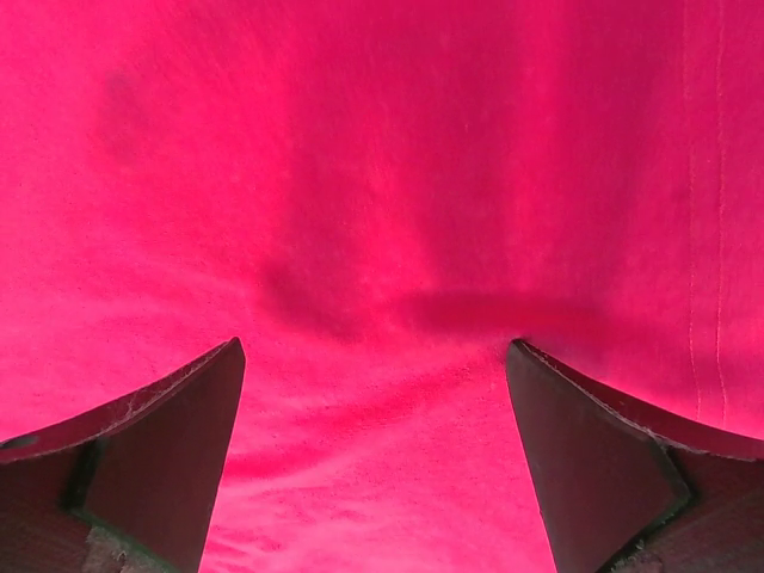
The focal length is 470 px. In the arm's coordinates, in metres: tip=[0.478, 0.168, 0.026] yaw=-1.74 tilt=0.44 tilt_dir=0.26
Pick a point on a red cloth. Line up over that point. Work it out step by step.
Red cloth: pixel (380, 190)
Spot straight below the gripper: (376, 346)
Error right in the image ~ 0.000 m
Error up in the image ~ 0.051 m
Image right, in the arm's axes = (cos(yaw), sin(yaw)) = (cos(-1.74), sin(-1.74)) = (-0.168, -0.986)
Image up, in the arm's axes = (-sin(yaw), cos(yaw)) = (0.986, -0.168)
Move = error right * image right + error up * image up = 0.000 * (-0.168, -0.986) + 0.051 * (0.986, -0.168) = (0.050, -0.009) m
Target = tip + move = (0.478, 0.168) + (0.050, -0.009) = (0.528, 0.159) m
Distance to move = sqrt(0.050**2 + (-0.009)**2) = 0.051 m
Lined up already (within 0.02 m)? 0.051 >= 0.02, so no
